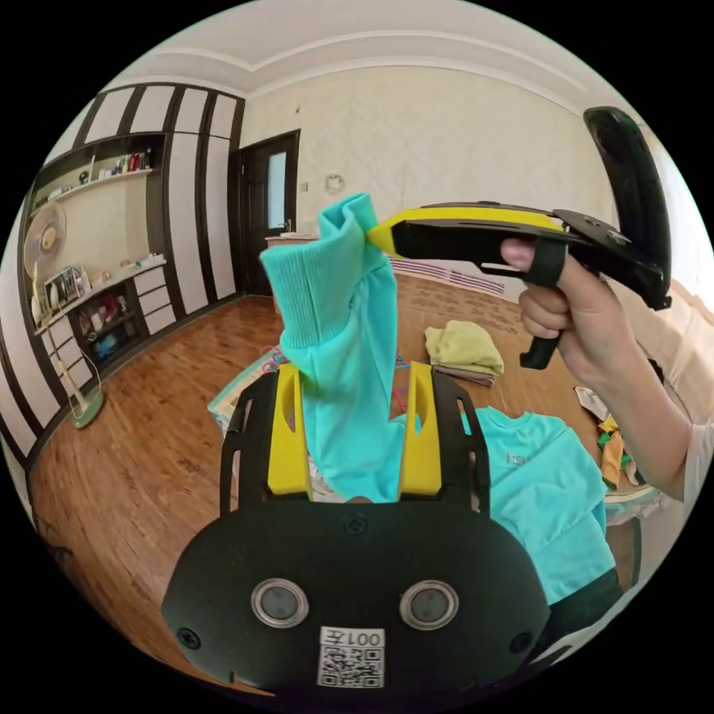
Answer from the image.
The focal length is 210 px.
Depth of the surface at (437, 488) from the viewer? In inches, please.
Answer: Roughly 2.4 in
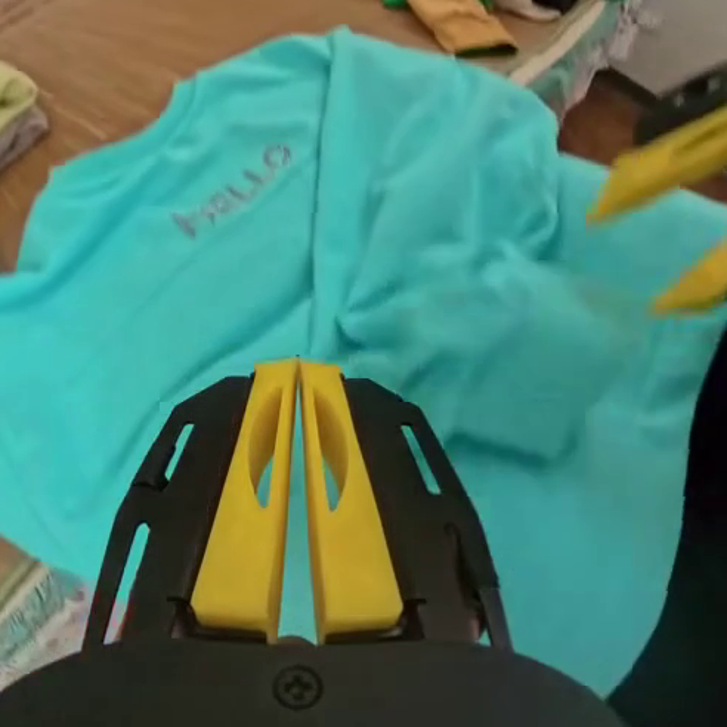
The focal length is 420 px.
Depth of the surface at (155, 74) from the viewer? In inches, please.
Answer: Roughly 16.1 in
